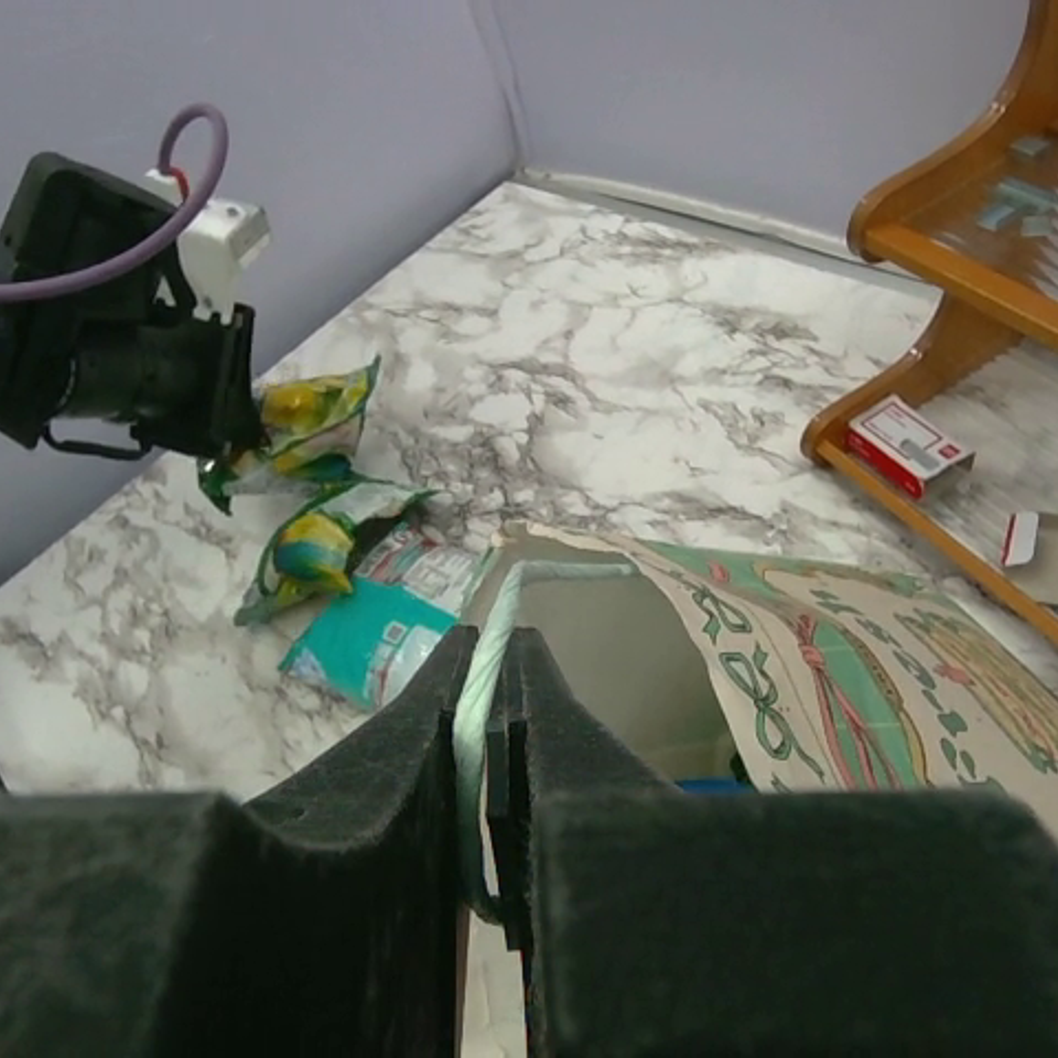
Between the small red-white box seen at column 913, row 452 and the image centre, which has the larger pixel x-coordinate, the centre or the object?
the object
To move the green packet seen at column 311, row 556 toward the frame edge it is already nearest, should the wrist yaw right or left?
right
Which side should I shove the small red-white box seen at column 913, row 452 from, left or right, so it slides out of the frame across the closer side edge?
left
If you stood behind the camera looking the way it points, which hand would be on the side of the green packet seen at column 311, row 556: right or left?
left
